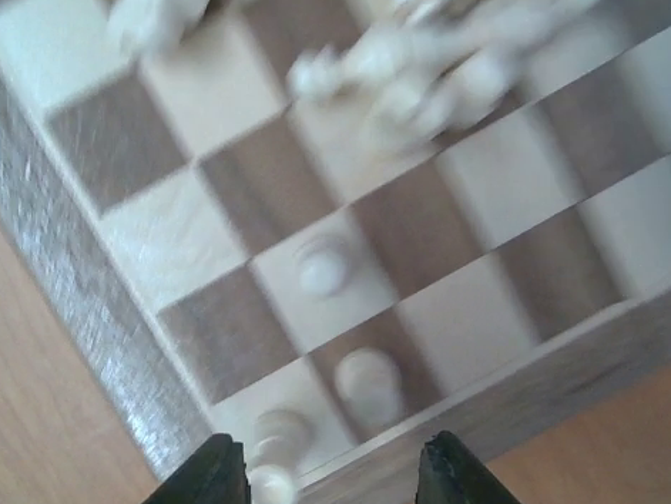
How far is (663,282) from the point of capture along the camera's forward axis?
0.515 ft

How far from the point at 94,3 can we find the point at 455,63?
9.6cm

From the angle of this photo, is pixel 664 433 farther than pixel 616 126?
Yes

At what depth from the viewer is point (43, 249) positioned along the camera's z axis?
151 millimetres

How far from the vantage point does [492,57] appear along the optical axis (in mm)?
127

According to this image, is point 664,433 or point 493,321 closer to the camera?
point 493,321

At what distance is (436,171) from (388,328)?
4.5cm

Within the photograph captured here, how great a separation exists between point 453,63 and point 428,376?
0.084 metres

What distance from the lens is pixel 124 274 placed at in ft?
0.500

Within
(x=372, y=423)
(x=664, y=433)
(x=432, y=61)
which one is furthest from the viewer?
(x=664, y=433)

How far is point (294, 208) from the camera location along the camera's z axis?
15.2 centimetres

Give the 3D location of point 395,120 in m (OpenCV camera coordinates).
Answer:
(0.015, -0.033, 0.141)

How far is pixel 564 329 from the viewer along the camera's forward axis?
0.157 m

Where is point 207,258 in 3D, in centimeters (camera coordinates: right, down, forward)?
(-3.5, 0.2, 15.3)

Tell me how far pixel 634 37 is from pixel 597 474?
0.138m

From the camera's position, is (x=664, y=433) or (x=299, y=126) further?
(x=664, y=433)

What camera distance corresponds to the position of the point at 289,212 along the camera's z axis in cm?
15.2

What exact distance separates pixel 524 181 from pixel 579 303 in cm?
3.8

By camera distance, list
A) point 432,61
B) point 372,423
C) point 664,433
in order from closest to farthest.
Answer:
1. point 432,61
2. point 372,423
3. point 664,433

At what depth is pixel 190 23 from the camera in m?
0.148

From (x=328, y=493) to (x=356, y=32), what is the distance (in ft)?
0.421

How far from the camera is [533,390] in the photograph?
158mm

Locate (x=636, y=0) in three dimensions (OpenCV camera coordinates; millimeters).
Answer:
(81, -68, 152)
